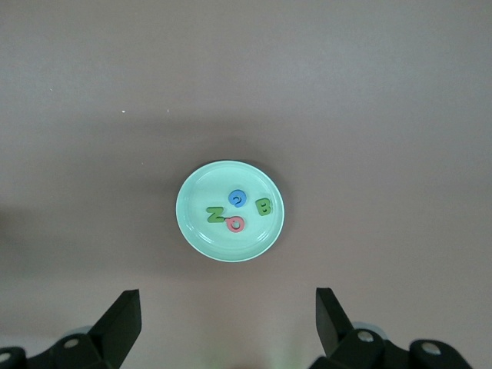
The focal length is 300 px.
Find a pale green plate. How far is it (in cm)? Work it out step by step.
Pixel: (207, 203)
Edges: (192, 173), (267, 248)
Apparent size = sqrt((267 - 192)**2 + (248 - 173)**2) = 106 px
Real size ~ 19.7 cm
Depth = focal length * real size / apparent size = 300 * 19.7 / 106 = 55.8 cm
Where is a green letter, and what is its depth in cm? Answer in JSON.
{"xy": [264, 204], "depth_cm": 55.2}
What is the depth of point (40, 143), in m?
0.56
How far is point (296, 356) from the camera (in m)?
0.66
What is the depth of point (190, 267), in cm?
61.0
